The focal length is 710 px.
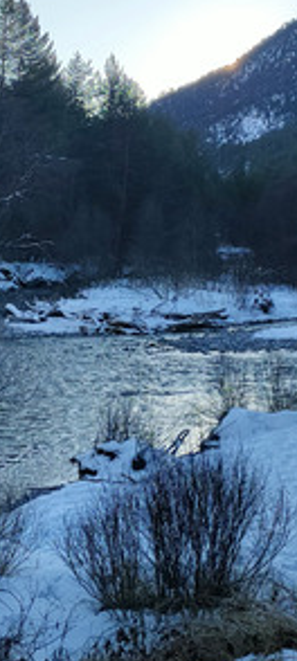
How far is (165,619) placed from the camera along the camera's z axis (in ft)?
21.6

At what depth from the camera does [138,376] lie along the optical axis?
20.1 meters

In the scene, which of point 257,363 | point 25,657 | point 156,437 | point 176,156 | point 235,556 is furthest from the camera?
point 176,156

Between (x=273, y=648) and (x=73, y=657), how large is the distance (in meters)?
1.78

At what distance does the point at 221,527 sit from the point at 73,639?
1.66 m

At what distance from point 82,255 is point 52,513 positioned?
36248 millimetres

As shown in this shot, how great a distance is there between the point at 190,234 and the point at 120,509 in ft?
128

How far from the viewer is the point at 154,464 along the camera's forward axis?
11.2 m

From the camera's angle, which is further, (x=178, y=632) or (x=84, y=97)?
(x=84, y=97)

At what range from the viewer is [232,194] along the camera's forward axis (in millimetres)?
60914

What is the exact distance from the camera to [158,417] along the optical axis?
1598cm

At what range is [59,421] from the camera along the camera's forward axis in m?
15.6

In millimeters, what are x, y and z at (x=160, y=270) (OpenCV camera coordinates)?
(702, -3382, 39395)

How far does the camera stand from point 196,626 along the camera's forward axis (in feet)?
18.6

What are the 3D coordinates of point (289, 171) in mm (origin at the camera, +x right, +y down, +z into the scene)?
(12778, -14468, 62958)

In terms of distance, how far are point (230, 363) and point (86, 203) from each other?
94.7 feet

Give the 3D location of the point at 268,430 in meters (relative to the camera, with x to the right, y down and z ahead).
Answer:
(2.32, 1.88, 13.81)

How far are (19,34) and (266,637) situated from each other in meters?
49.1

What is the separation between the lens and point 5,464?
12913mm

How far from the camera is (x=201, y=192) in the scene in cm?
5664

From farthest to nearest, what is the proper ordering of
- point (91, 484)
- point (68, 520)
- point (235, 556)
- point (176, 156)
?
point (176, 156) > point (91, 484) > point (68, 520) > point (235, 556)

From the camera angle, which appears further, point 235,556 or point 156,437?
point 156,437

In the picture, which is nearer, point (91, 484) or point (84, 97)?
point (91, 484)
